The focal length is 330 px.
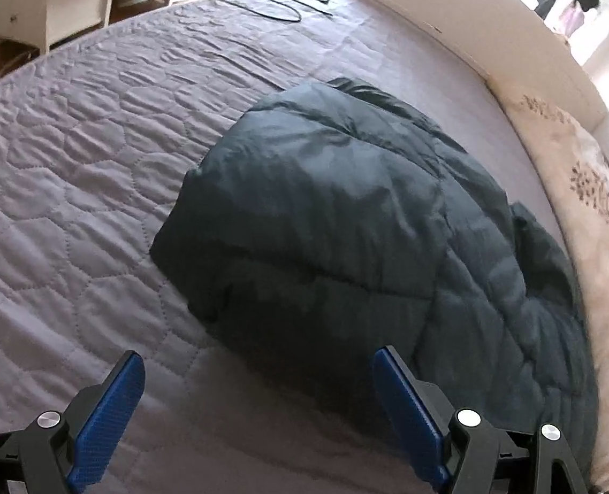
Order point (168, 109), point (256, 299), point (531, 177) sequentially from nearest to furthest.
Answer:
point (256, 299)
point (168, 109)
point (531, 177)

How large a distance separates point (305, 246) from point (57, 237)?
0.15 meters

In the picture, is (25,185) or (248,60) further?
(248,60)

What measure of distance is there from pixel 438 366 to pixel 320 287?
7.9cm

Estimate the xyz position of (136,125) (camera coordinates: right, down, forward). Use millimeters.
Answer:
(-135, -104, 231)

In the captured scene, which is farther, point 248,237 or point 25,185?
point 25,185

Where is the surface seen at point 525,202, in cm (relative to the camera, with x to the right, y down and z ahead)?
(50.3, -10.6, 60.8)

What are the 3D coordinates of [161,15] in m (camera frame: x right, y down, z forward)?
(-0.208, -0.376, 0.384)

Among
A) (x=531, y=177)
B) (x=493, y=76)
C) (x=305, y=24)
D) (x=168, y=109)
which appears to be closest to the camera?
(x=168, y=109)

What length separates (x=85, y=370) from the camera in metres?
0.13

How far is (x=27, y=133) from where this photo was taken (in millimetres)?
182

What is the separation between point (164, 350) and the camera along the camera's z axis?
156mm

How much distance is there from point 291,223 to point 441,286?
0.09 m

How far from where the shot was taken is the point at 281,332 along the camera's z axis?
0.461 ft

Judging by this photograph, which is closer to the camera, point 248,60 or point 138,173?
point 138,173

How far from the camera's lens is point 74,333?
0.14 metres

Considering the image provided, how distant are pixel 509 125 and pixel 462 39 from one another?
68.3 centimetres

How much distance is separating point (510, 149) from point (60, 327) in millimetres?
1066

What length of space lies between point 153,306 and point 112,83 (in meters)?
0.23

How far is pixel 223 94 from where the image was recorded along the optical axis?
0.987 feet

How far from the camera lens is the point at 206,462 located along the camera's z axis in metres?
0.13

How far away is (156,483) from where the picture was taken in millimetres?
116

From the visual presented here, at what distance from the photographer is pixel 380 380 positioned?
10.7 cm
